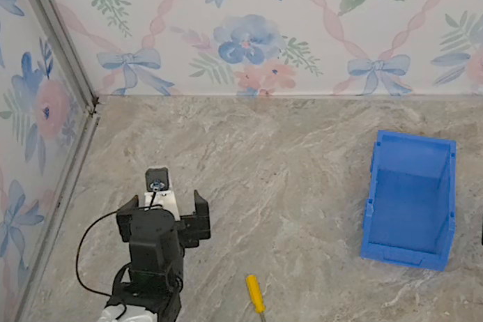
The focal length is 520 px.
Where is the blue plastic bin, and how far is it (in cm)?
(412, 188), 106.4 cm
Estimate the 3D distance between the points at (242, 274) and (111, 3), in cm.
61.3
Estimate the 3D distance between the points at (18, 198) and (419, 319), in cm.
77.2
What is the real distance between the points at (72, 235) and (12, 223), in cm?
10.5
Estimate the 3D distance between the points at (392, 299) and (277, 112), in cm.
50.1
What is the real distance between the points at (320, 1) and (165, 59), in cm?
37.9
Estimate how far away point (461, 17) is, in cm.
109.4
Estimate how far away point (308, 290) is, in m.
0.93
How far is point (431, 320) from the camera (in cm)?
89.8
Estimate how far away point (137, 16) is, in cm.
108.8
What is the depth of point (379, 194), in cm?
105.8
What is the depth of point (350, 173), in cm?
109.2
